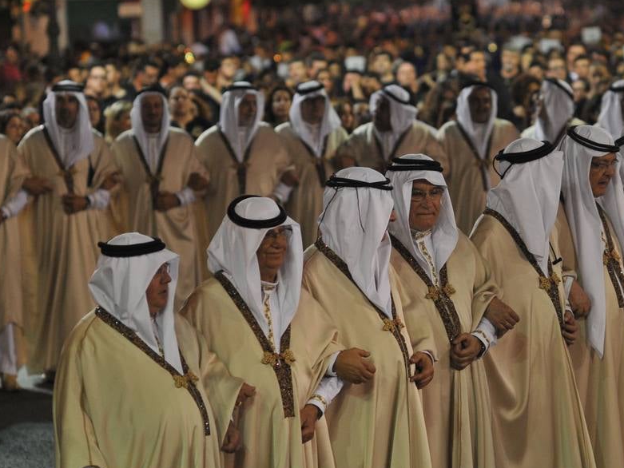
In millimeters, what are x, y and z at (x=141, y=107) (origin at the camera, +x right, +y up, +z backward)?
(-1267, 944, -13291)

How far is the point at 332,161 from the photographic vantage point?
14414mm

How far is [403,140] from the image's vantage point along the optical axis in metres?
14.1

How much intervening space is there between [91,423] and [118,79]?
18.2 m

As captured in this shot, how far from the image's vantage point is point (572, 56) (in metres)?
24.7

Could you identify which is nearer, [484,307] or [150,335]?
[150,335]

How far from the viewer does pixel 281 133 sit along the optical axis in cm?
1446

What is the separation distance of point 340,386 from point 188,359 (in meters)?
0.67

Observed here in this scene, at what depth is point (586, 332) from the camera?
7.70 meters

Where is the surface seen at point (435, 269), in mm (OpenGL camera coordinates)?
(503, -146, -7246)

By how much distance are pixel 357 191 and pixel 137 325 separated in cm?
112

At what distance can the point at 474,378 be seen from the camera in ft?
23.9

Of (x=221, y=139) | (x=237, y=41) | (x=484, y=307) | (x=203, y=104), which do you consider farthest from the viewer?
(x=237, y=41)

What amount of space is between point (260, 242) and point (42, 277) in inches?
267

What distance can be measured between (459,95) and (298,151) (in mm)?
1831

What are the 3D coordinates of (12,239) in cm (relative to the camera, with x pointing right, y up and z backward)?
(-213, -4, -1270)

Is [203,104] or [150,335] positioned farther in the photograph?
[203,104]

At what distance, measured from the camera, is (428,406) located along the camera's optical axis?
7.19 m

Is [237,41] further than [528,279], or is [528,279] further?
[237,41]

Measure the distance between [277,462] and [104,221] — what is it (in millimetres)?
6812

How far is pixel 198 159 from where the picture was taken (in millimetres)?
13718

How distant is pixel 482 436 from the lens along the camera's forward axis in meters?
7.24

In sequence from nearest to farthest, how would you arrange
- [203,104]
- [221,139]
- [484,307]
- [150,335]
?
[150,335], [484,307], [221,139], [203,104]
